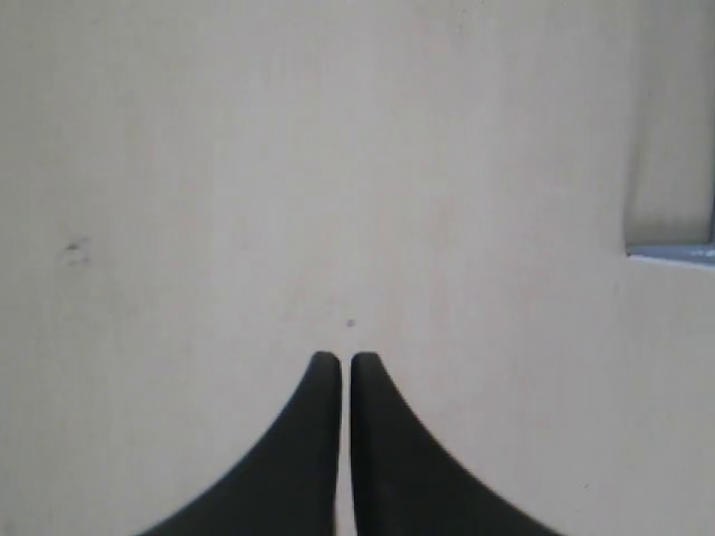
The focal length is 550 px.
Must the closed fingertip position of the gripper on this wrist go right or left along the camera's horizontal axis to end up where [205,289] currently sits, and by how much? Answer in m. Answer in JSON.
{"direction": "left", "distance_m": 0.066}

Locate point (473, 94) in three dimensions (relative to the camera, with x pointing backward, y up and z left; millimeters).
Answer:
(-295, 81, -63)

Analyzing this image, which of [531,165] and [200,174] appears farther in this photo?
[531,165]

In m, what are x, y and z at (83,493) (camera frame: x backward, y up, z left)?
(-0.229, -0.102, 0.112)

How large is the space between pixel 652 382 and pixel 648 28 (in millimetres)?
232

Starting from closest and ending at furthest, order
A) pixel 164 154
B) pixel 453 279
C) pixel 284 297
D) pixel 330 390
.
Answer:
pixel 330 390
pixel 164 154
pixel 284 297
pixel 453 279

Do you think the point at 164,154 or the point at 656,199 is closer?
the point at 164,154

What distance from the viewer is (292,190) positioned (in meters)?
0.256

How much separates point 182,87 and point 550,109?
0.671ft

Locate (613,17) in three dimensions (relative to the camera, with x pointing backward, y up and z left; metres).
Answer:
(-0.335, 0.138, -0.155)

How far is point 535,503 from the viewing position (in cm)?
33.9

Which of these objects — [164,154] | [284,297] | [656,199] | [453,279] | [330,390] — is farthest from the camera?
[656,199]

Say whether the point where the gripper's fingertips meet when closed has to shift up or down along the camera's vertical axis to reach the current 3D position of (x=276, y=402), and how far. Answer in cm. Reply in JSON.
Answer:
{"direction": "down", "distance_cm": 4.3}

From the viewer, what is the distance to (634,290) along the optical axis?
363 millimetres

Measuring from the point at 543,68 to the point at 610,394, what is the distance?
21.1 cm

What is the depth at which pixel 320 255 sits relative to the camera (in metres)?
0.265

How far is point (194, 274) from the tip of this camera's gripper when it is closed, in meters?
0.141

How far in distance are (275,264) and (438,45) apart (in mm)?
139

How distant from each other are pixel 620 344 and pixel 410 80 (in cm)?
22.3

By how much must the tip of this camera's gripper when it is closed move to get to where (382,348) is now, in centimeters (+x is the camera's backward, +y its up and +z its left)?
(-16.4, -2.2, -1.4)

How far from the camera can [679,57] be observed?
0.364 meters

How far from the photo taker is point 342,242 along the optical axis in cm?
27.0

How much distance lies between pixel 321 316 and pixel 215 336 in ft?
0.167

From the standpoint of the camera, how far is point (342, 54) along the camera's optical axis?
260 millimetres

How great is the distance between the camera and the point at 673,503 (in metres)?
0.399

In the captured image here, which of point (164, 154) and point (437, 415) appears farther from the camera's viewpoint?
point (437, 415)

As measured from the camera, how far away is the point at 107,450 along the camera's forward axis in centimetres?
23.2
